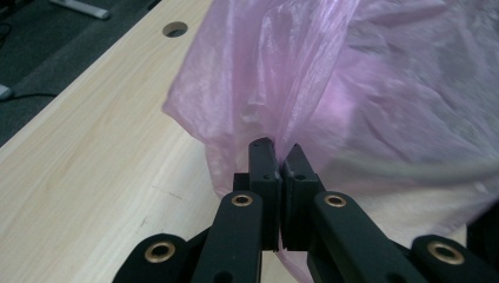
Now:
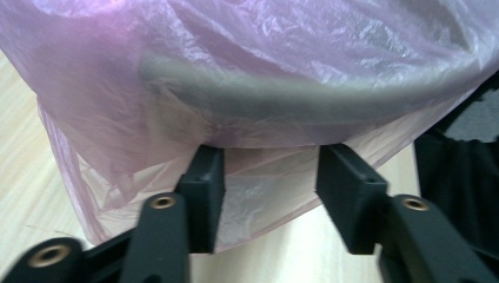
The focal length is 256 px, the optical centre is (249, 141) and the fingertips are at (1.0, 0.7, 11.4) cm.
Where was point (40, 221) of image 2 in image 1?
[160, 184]
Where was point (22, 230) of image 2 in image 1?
[149, 189]
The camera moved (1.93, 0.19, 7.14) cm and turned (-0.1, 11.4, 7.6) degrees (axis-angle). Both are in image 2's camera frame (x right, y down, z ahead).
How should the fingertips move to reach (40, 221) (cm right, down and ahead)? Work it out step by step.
In image 1: (160, 184)
Lens distortion: small
Corrected for the turn = (160, 184) rotated by (0.1, -11.4, -7.6) degrees = (105, 204)
Shift in x = 105 - 40 = 65 px
Pixels from centre = 105 - 249 = -144 px
Depth = (focal length * move right - pixels from centre * move ahead) / shift = (256 * 1.93 - (-144) * 7.14) / 65 = (494.08 - (-1028.16)) / 65 = 1522.24 / 65 = 23.4 cm
Right of the camera ~ -19.3 cm
Down from the camera ~ 7.3 cm
Offset = (right, down, depth) - fingertips = (-19.3, 7.3, 23.4) - (1.0, 0.7, 11.4) = (-20.3, 6.6, 12.0) cm
Would closing now pinch that exact spot? no
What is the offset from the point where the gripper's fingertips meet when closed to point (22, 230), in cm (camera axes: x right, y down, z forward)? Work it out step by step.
In image 1: (149, 189)
Lens distortion: small
Corrected for the turn = (149, 189) rotated by (0.1, -11.4, -7.6) degrees = (93, 211)
Shift in x = 93 - 22 = 71 px
Pixels from centre = 93 - 249 = -156 px
Depth = (focal length * move right - pixels from centre * move ahead) / shift = (256 * 1.93 - (-156) * 7.14) / 71 = (494.08 - (-1113.84)) / 71 = 1607.92 / 71 = 22.6 cm
Right of the camera ~ -20.2 cm
Down from the camera ~ 7.9 cm
Offset = (right, down, depth) - fingertips = (-20.2, 7.9, 22.6) - (1.0, 0.7, 11.4) = (-21.2, 7.2, 11.2) cm
Would closing now pinch that exact spot? no
